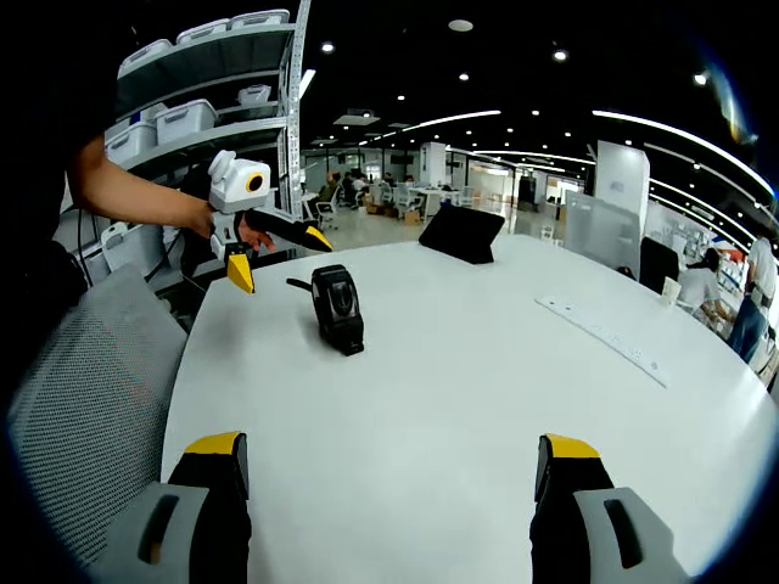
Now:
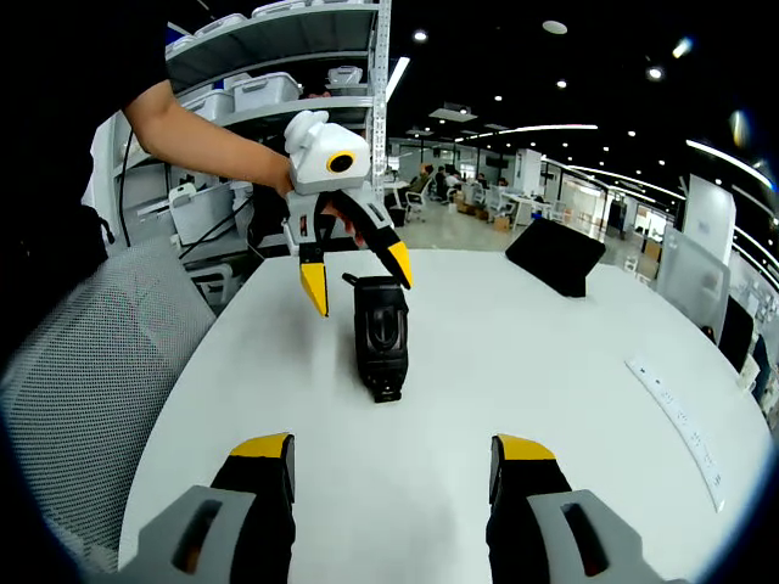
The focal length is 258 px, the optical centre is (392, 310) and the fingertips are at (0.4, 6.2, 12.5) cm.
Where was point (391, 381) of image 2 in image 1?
[354, 337]
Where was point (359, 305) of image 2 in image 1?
[320, 287]
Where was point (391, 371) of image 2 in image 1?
[353, 328]
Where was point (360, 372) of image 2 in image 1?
[328, 340]
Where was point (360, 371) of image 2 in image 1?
[328, 339]
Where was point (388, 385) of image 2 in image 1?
[353, 340]
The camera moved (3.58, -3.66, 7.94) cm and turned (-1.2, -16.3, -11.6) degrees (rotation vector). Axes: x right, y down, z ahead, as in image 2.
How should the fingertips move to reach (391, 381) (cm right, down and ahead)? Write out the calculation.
In image 1: (354, 337)
Lens distortion: small
With the camera's turn undone = (354, 337) rotated by (1.2, 16.3, 11.6) degrees = (423, 331)
Shift in y = 331 - 381 = -50 px
Pixels from centre = 331 - 310 = 21 px
Depth = (focal length * move down - pixels from centre * move ahead) / shift = (258 * (-3.66) - 21 * 7.94) / (-50) = (-944.28 - 166.74) / (-50) = -1111.02 / (-50) = 22.2 cm
Right of the camera: about -0.2 cm
Down from the camera: about 6.3 cm
Offset = (right, down, depth) - fingertips = (-0.2, 6.3, 22.2) - (0.4, 6.2, 12.5) = (-0.6, 0.1, 9.7) cm
Is that point where the fingertips would close? no
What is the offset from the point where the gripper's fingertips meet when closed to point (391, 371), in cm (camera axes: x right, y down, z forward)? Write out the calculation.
In image 1: (353, 328)
Lens distortion: small
With the camera's turn undone = (353, 328) rotated by (1.2, 16.3, 11.6) degrees = (424, 322)
Shift in y = 322 - 371 = -49 px
Pixels from centre = 322 - 310 = 12 px
Depth = (focal length * move down - pixels from centre * move ahead) / shift = (258 * (-3.66) - 12 * 7.94) / (-49) = (-944.28 - 95.28) / (-49) = -1039.56 / (-49) = 21.2 cm
Right of the camera = (x - centre x) * depth / focal length = (391 - 392) * 21.2 / 258 = -0.1 cm
Down from the camera = (y - centre y) * depth / focal length = (371 - 310) * 21.2 / 258 = 5.0 cm
Offset = (right, down, depth) - fingertips = (-0.1, 5.0, 21.2) - (0.4, 6.2, 12.5) = (-0.5, -1.2, 8.7) cm
Is that point where the fingertips would close? no
